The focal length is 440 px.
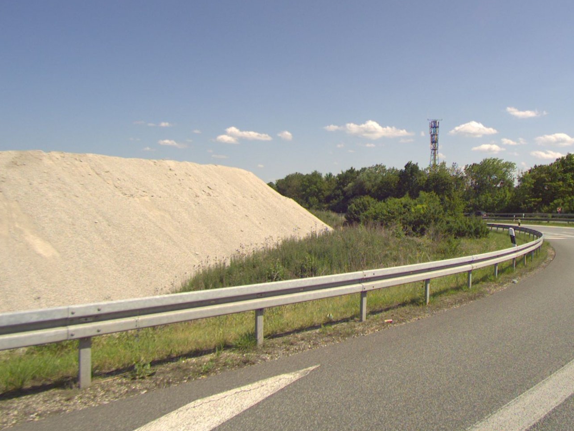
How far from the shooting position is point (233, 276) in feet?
76.3

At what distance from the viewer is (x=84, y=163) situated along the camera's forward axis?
35.2 meters

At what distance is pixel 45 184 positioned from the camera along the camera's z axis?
101 feet

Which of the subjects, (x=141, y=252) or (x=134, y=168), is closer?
(x=141, y=252)

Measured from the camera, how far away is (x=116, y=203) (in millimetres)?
32626

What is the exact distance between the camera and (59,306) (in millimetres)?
23106

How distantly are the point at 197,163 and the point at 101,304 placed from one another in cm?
2401

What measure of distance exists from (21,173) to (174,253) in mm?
10809

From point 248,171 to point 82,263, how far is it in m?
28.7

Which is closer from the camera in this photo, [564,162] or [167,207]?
[167,207]

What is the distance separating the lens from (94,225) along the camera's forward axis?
97.2ft

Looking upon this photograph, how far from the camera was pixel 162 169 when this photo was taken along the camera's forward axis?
4100 centimetres

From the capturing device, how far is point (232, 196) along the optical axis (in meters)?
44.1

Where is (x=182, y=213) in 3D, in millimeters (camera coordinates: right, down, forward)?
(-8125, -115, 35886)

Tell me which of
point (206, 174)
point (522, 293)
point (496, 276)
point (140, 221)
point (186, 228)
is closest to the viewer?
point (522, 293)

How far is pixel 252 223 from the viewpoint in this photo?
134 feet

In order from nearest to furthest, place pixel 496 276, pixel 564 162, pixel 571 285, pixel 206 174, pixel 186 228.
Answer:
pixel 571 285 → pixel 496 276 → pixel 186 228 → pixel 206 174 → pixel 564 162

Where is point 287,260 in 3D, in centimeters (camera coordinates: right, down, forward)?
(5, 245, 2493)

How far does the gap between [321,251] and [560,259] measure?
12.5 metres

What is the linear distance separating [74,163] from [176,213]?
7.96 metres

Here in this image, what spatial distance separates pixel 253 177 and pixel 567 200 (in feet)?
163

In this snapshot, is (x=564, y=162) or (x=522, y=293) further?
(x=564, y=162)

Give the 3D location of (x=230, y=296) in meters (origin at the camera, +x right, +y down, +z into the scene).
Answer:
(-2.83, 3.94, 22.92)
